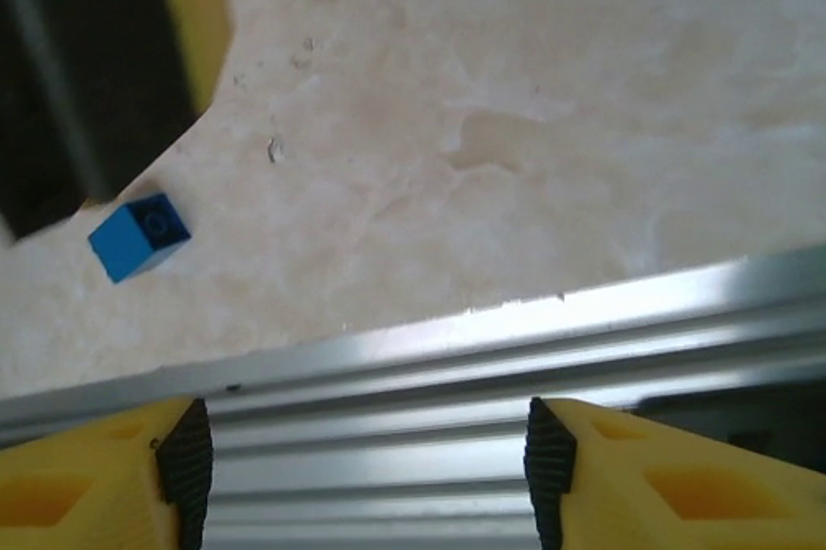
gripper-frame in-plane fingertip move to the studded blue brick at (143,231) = Left: 0.12 metres; down: 0.10 metres.
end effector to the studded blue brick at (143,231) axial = 0.24 metres.
